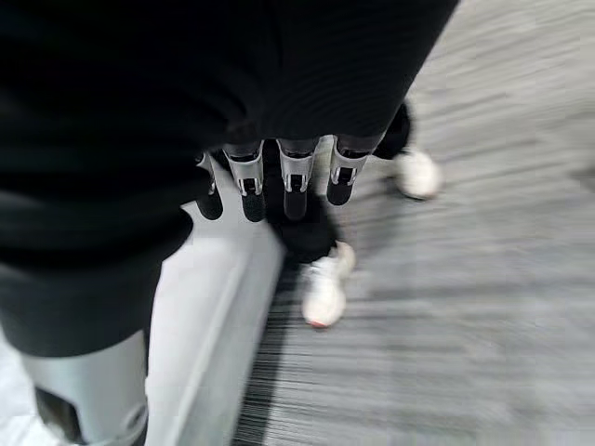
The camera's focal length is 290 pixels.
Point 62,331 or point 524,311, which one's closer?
point 62,331
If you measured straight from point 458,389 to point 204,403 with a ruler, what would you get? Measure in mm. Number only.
410
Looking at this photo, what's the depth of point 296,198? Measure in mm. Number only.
184
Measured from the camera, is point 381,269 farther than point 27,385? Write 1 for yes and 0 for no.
1
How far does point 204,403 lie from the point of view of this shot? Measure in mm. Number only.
375
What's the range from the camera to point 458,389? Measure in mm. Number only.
489
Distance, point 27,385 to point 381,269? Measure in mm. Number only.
620
